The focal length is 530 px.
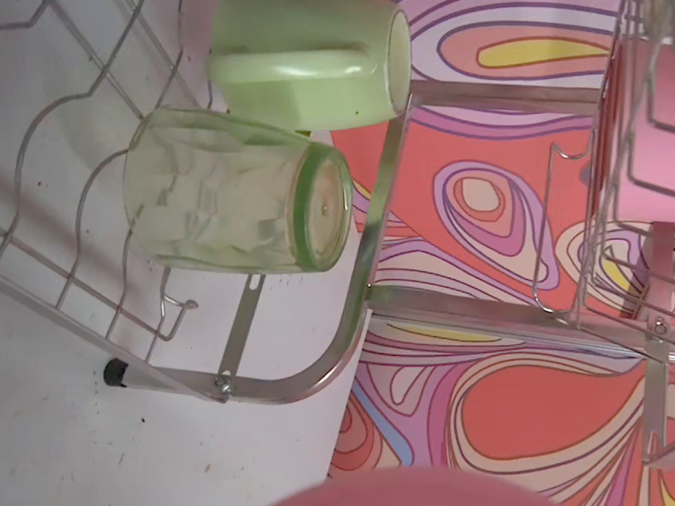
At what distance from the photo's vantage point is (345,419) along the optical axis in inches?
34.17

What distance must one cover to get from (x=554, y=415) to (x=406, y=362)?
26.1 centimetres

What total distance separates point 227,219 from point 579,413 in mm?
714

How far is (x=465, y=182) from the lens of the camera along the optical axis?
712 millimetres

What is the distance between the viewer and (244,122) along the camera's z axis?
290 millimetres

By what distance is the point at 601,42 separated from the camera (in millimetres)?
527

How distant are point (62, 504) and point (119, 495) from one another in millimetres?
47

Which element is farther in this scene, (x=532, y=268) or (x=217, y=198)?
(x=532, y=268)

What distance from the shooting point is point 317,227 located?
277 mm

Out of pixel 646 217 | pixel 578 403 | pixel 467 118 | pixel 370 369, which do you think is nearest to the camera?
pixel 646 217

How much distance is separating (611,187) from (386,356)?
722 millimetres

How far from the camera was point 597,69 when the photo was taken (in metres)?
0.547

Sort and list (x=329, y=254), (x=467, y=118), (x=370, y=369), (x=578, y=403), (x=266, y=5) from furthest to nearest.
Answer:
(x=370, y=369) > (x=578, y=403) > (x=467, y=118) > (x=266, y=5) > (x=329, y=254)

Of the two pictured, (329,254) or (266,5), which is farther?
(266,5)

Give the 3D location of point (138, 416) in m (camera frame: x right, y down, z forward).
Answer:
(-0.132, 0.107, 0.381)

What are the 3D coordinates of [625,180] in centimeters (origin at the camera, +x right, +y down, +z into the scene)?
(12.2, -2.9, 21.1)

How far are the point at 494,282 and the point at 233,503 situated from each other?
20.63 inches

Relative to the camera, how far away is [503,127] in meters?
0.634

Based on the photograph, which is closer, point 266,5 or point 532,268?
point 266,5

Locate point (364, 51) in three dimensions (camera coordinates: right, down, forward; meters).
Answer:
(0.018, -0.103, 0.310)

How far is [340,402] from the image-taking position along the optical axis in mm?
783

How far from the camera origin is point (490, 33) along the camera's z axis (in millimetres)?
559

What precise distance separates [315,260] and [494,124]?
0.436 m
